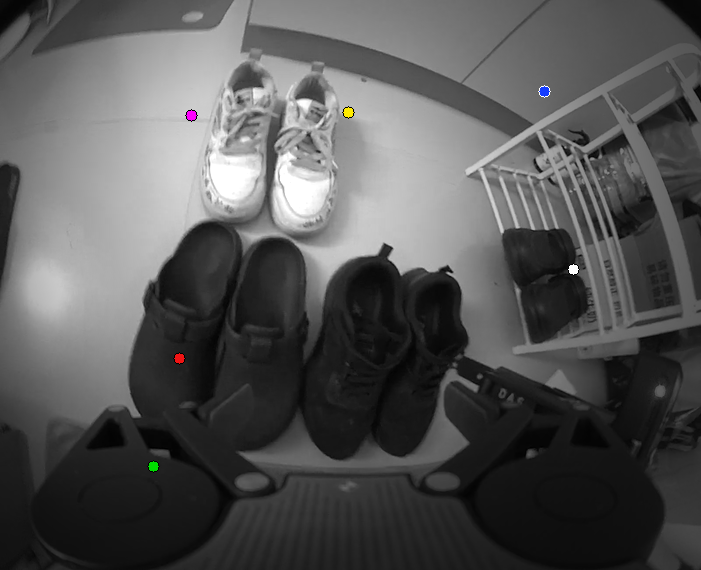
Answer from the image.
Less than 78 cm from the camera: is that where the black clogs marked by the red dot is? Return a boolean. True
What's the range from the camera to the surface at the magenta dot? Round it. About 47 cm.
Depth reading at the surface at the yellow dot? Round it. About 58 cm.
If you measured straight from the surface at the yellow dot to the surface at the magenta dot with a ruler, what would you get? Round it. About 32 cm.
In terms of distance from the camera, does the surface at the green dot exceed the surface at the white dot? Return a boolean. False
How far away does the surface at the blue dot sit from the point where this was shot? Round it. About 56 cm.
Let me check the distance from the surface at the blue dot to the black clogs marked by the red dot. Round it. About 94 cm.
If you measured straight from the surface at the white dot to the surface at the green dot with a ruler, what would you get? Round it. About 89 cm.
